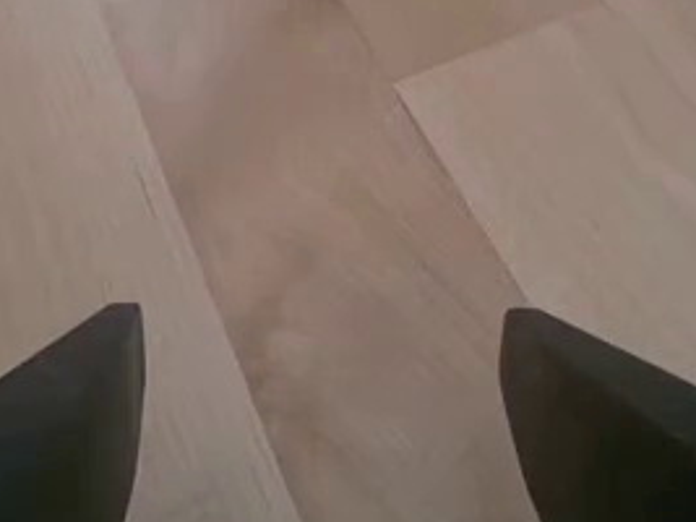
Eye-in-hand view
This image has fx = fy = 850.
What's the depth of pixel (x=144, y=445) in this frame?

13.2cm

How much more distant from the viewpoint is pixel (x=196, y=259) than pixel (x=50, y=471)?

7.8cm

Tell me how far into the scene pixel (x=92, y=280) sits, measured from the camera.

14.7cm

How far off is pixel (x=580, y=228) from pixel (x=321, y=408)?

5.5cm

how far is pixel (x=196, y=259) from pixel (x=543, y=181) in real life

6.4cm

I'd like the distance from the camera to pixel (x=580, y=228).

15.0cm

